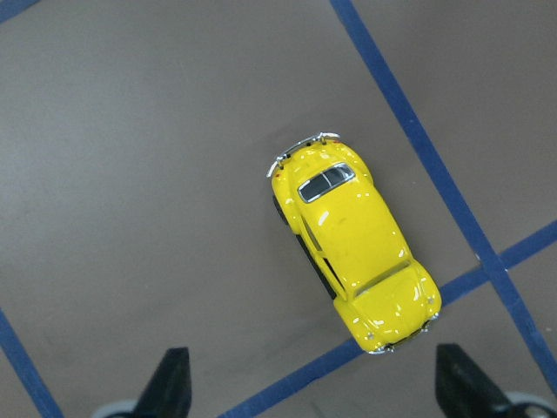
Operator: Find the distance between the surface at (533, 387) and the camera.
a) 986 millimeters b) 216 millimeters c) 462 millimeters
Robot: b)
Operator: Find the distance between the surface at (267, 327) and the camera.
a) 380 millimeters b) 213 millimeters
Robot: b)
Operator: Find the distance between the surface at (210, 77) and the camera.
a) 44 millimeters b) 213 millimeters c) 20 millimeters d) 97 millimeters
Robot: b)
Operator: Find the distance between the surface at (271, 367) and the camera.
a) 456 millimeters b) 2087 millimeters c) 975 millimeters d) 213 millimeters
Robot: d)
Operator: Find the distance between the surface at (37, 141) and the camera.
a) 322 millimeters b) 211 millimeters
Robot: b)
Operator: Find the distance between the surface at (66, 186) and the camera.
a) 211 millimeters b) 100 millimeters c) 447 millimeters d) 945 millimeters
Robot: a)
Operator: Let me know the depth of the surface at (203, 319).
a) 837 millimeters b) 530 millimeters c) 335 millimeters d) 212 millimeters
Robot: d)
